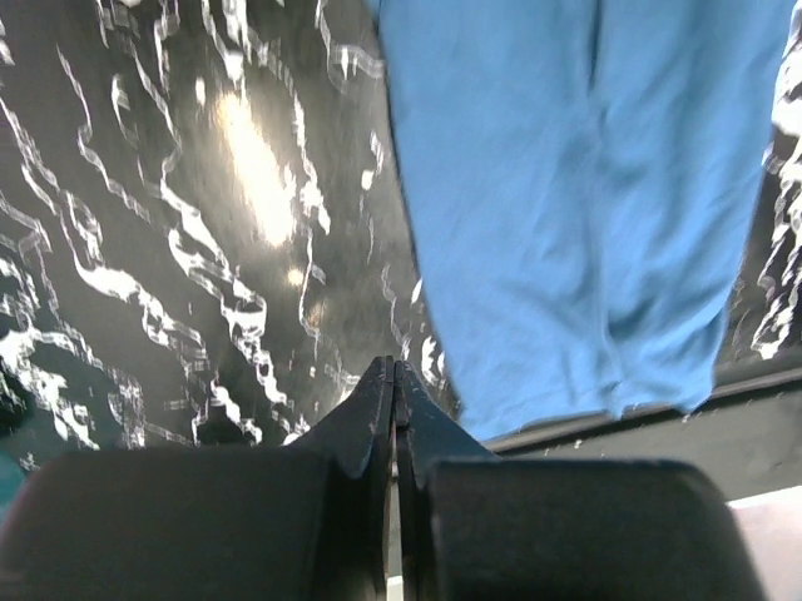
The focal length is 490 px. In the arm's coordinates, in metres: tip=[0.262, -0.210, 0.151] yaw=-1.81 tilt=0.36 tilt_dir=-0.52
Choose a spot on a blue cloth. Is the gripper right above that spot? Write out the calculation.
Blue cloth: pixel (583, 138)
Where the gripper would land: (373, 213)
Error right in the picture ≈ 0.111 m
Error up in the picture ≈ 0.043 m
Picture right, in the arm's axes = (cos(yaw), sin(yaw)) = (cos(-1.81), sin(-1.81)) = (-0.237, -0.972)
Picture up, in the arm's axes = (-sin(yaw), cos(yaw)) = (0.972, -0.237)
Move = error right * picture right + error up * picture up = 0.111 * (-0.237, -0.972) + 0.043 * (0.972, -0.237) = (0.015, -0.118) m
Goal = tip + move = (0.262, -0.210) + (0.015, -0.118) = (0.277, -0.328) m
Distance to move = sqrt(0.015^2 + (-0.118)^2) = 0.119 m
Lined up (within 0.02 m)? 0.119 >= 0.02, so no
